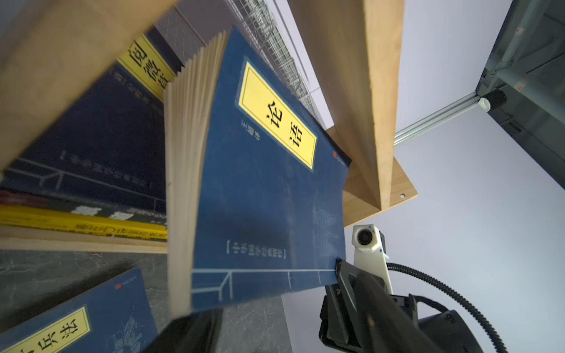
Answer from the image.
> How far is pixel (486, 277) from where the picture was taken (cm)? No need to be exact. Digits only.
59
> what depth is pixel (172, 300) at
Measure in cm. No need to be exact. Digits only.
7
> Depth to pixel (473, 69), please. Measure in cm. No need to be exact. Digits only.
64
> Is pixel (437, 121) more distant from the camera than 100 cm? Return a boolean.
False
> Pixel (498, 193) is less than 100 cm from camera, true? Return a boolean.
True
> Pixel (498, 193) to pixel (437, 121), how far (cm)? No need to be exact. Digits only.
30
